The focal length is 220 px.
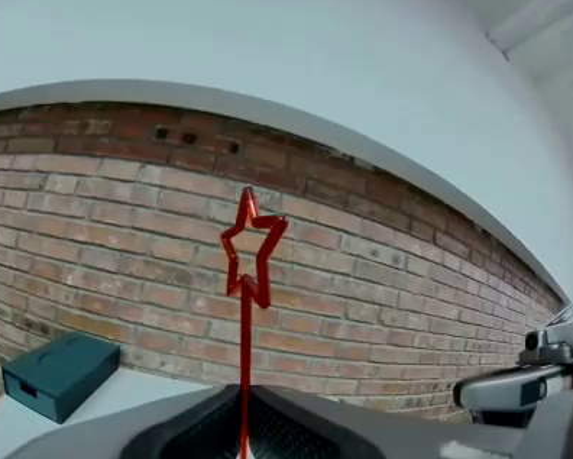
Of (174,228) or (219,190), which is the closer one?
(174,228)

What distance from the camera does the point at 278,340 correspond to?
513 millimetres

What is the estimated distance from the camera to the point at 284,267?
0.55m

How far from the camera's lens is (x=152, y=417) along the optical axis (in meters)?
0.05

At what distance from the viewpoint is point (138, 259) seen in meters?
0.44

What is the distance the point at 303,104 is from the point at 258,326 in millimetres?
518

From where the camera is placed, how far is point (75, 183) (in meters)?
0.42

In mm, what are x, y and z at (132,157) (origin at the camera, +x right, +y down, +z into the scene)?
(-376, -205, 474)

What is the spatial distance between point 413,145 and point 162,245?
668mm

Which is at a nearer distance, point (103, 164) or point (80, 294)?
point (80, 294)

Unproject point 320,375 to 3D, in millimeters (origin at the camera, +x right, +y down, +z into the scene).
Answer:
(113, 403, 534)

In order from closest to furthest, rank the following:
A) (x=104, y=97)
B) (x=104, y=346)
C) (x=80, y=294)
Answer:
1. (x=104, y=346)
2. (x=80, y=294)
3. (x=104, y=97)

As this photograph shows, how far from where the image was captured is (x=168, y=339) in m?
0.43

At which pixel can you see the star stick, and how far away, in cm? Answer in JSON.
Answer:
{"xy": [248, 262], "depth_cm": 52.0}

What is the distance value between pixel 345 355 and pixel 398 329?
0.20 meters

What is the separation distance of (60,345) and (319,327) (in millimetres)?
652

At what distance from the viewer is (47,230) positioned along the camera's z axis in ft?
1.23

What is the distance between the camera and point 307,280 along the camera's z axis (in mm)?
560
